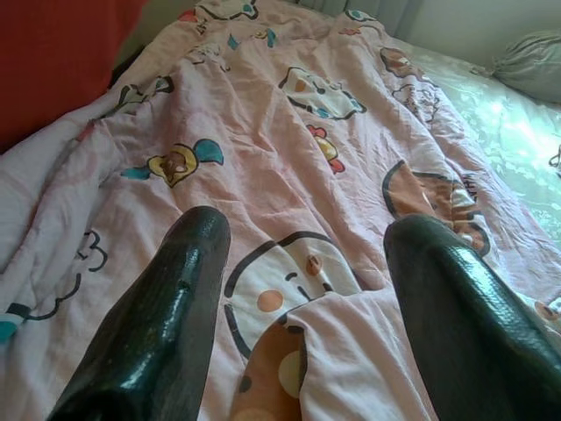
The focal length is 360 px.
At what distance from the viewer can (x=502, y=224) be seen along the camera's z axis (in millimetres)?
602

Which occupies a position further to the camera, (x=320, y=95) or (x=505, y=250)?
(x=320, y=95)

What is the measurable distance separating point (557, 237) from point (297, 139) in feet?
1.756

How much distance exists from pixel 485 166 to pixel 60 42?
2.384ft

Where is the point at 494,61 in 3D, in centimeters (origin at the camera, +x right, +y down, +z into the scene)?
(75.2, -51.9, 123.2)

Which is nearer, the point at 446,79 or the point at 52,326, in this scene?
the point at 52,326

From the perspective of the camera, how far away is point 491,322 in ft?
0.194

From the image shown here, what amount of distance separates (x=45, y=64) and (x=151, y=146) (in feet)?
0.531

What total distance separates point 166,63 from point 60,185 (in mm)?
404

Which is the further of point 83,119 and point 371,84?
point 371,84

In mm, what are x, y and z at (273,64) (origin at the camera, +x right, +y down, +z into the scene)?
(-17, -322, 786)

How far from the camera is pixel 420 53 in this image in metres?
1.216

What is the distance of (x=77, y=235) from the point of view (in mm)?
374

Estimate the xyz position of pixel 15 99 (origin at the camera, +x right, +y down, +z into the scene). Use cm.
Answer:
(-26.6, -11.1, 35.7)

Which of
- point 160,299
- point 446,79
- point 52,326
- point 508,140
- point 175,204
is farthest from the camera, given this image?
point 446,79

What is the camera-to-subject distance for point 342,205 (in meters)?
0.513

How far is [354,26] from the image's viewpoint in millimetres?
979

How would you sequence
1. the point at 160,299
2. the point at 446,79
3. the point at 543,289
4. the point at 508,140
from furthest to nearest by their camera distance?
the point at 446,79 > the point at 508,140 > the point at 543,289 > the point at 160,299

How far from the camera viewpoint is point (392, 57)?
3.050ft

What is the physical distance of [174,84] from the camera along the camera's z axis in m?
0.578

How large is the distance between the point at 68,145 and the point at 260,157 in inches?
10.00

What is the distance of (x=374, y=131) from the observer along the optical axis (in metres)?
0.720

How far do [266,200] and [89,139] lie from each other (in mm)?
241
